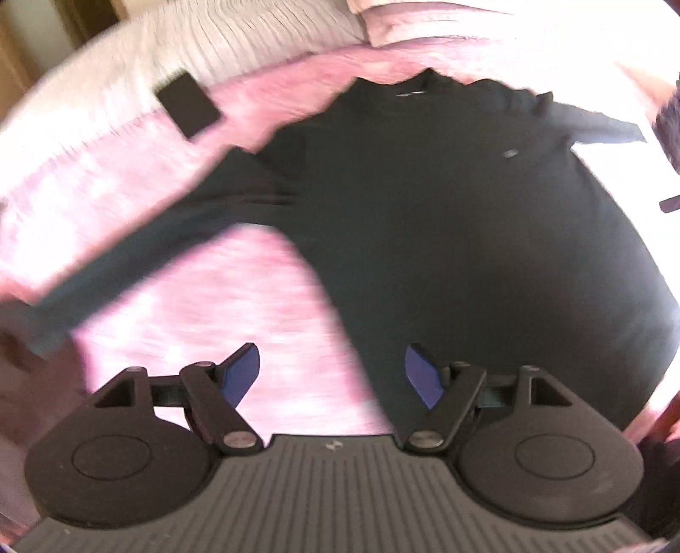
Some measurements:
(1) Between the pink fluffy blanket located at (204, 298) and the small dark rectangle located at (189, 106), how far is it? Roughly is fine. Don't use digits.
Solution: Thirty-six centimetres.
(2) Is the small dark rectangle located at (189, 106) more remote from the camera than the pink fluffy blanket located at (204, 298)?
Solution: Yes.
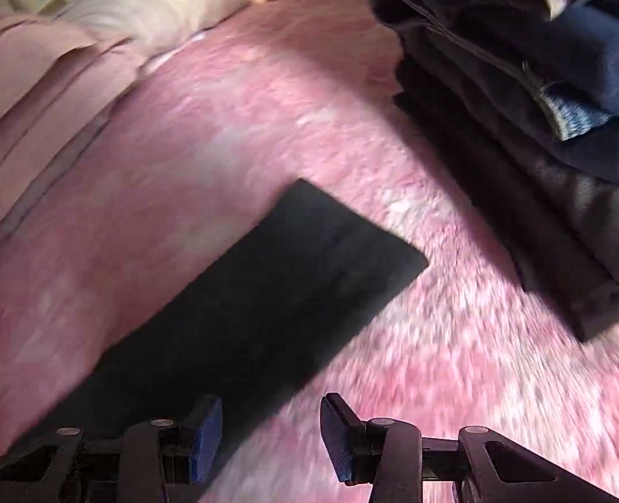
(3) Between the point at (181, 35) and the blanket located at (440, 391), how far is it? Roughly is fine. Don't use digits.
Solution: Fifty-two centimetres.
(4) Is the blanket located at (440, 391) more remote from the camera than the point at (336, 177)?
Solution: No.
